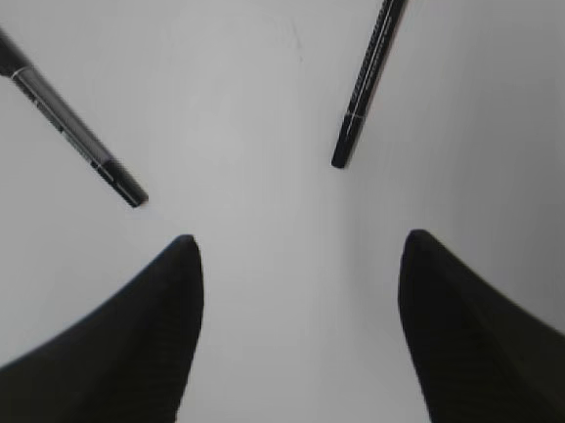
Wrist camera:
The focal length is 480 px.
does the gripper need to shift right to line up with the pen located at [10, 62]
(yes/no) -> no
What vertical offset, in the gripper frame, lies between the pen located at [10, 62] and the gripper's approach axis in cm? -> up 2.2 centimetres
